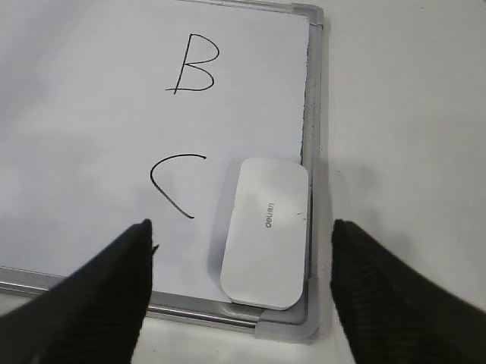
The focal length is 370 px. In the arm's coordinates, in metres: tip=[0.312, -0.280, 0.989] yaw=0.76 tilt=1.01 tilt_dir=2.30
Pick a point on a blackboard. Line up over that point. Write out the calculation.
Blackboard: at (76, 114)
Spot straight below the gripper: (222, 342)
Error right in the image ~ -0.158 m
Error up in the image ~ 0.223 m
Image right, in the arm's axes = (cos(yaw), sin(yaw)) = (cos(0.76), sin(0.76)) = (0.725, 0.689)
Image up, in the arm's axes = (-sin(yaw), cos(yaw)) = (-0.689, 0.725)
Move = error right * image right + error up * image up = -0.158 * (0.725, 0.689) + 0.223 * (-0.689, 0.725) = (-0.268, 0.053) m
Target = tip + move = (0.312, -0.280) + (-0.268, 0.053) = (0.044, -0.227) m
Distance to move = sqrt((-0.268)**2 + 0.053**2) = 0.273 m
Lined up already (within 0.02 m)? 0.273 >= 0.02, so no
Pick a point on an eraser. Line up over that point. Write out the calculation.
Eraser: at (266, 230)
Spot straight below the gripper: (222, 342)
Error right in the image ~ 0.031 m
Error up in the image ~ 0.072 m
Image right, in the arm's axes = (cos(yaw), sin(yaw)) = (cos(0.76), sin(0.76)) = (0.725, 0.689)
Image up, in the arm's axes = (-sin(yaw), cos(yaw)) = (-0.689, 0.725)
Move = error right * image right + error up * image up = 0.031 * (0.725, 0.689) + 0.072 * (-0.689, 0.725) = (-0.027, 0.074) m
Target = tip + move = (0.312, -0.280) + (-0.027, 0.074) = (0.285, -0.206) m
Distance to move = sqrt((-0.027)**2 + 0.074**2) = 0.079 m
Lined up already (within 0.02 m)? 0.079 >= 0.02, so no
